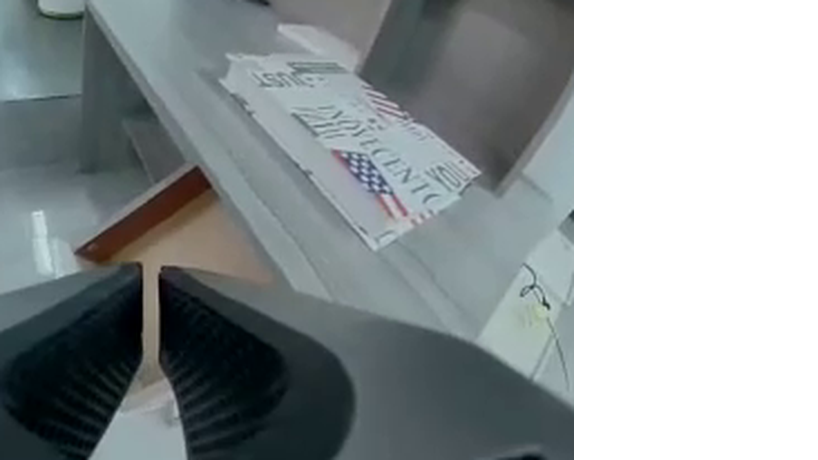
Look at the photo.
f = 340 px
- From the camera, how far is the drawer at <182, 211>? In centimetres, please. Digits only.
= 42.3
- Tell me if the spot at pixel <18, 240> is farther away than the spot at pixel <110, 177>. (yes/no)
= no
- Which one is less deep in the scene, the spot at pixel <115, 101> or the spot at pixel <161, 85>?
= spot at pixel <161, 85>
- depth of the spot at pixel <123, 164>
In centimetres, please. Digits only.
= 114.7
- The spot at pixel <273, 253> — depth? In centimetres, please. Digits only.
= 24.9
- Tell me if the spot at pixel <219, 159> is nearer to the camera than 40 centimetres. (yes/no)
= yes
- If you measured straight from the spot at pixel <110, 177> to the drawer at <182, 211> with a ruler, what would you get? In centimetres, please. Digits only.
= 86.9
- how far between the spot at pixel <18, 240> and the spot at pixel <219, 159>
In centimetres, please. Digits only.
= 91.0
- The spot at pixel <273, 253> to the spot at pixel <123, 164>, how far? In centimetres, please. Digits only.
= 109.9
